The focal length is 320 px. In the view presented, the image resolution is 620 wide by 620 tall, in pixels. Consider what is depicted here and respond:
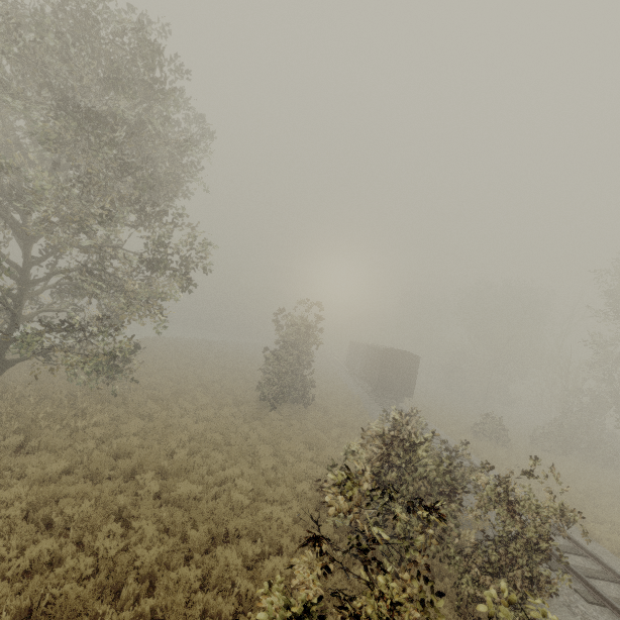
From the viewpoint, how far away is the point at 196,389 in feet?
67.4

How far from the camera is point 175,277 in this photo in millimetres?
12146

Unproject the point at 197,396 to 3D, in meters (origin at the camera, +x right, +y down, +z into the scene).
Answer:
(-6.66, 5.15, 19.22)

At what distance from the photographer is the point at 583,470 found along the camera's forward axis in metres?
22.0

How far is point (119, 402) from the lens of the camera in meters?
15.5

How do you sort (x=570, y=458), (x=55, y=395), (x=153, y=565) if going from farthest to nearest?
(x=570, y=458), (x=55, y=395), (x=153, y=565)

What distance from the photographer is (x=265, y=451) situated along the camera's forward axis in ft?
43.9

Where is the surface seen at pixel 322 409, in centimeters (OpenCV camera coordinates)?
(91, 715, 2319)

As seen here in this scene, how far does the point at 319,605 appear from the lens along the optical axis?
2364 mm

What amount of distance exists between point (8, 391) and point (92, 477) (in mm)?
7939

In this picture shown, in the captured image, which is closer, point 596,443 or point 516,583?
point 516,583

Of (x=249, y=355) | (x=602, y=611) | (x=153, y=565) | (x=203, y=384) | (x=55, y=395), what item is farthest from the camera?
(x=249, y=355)

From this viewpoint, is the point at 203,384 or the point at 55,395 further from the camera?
the point at 203,384

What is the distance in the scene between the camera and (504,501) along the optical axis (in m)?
6.88

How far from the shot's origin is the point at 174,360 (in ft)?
93.6

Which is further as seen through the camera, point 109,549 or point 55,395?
point 55,395

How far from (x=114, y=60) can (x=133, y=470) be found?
1251 cm

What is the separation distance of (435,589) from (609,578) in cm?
549

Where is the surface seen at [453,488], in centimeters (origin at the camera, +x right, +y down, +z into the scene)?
(357, 443, 806)
